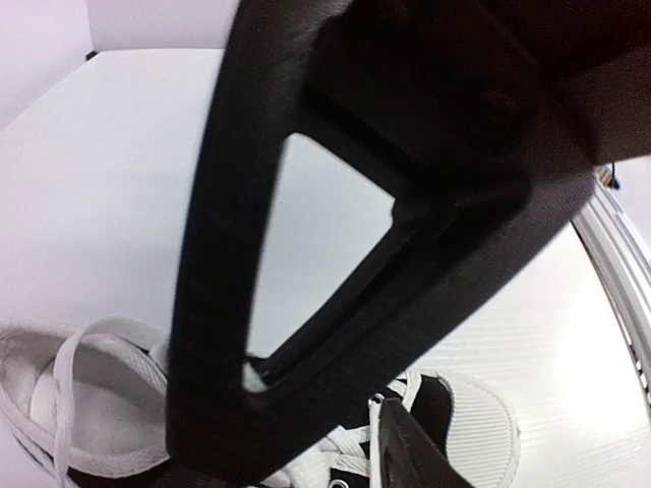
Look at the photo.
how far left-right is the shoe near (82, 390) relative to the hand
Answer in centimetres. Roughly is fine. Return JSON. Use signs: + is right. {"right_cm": -11}
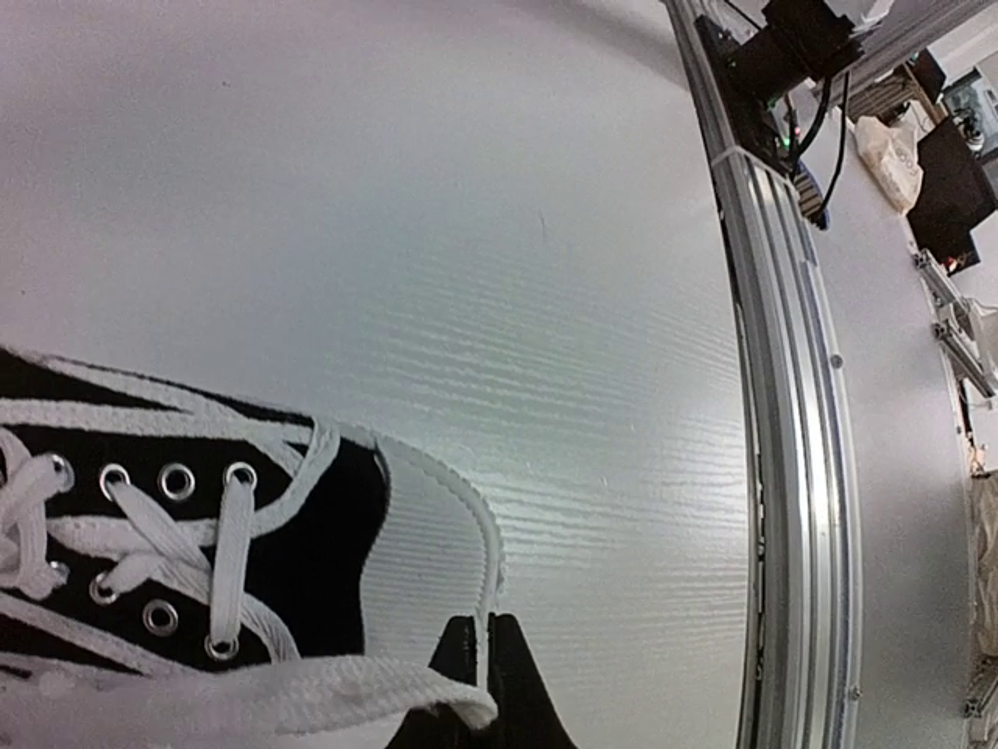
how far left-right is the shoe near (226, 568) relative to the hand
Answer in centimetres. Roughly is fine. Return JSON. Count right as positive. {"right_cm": -6}
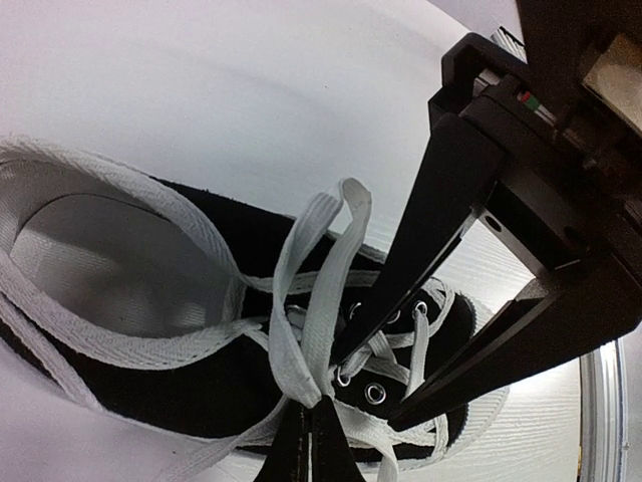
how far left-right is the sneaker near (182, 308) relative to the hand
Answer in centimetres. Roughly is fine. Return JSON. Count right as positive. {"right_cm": -4}
